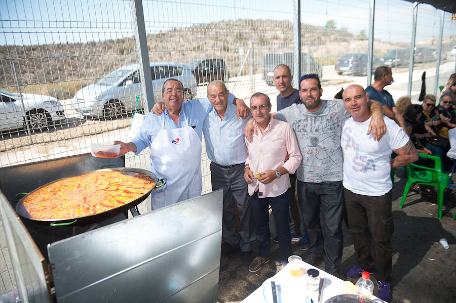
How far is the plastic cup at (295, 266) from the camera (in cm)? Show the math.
Edges: (295, 255), (294, 277)
True size ≈ 16.0 cm
Apparent size = √((295 - 294)² + (277 - 255)²) = 22 px
Focal length ≈ 290 px
Distance from the camera = focal length × true size / apparent size = 290 × 16.0 / 22 = 210.9 cm
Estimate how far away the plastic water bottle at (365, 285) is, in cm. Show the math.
Edges: (364, 271), (364, 297)
True size ≈ 16.4 cm
Apparent size = 297 - 271 = 26 px
Distance from the camera = focal length × true size / apparent size = 290 × 16.4 / 26 = 182.9 cm
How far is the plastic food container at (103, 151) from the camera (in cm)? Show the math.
Edges: (91, 150), (120, 150)
True size ≈ 26.7 cm
Apparent size = 120 - 91 = 29 px
Distance from the camera = focal length × true size / apparent size = 290 × 26.7 / 29 = 267.0 cm
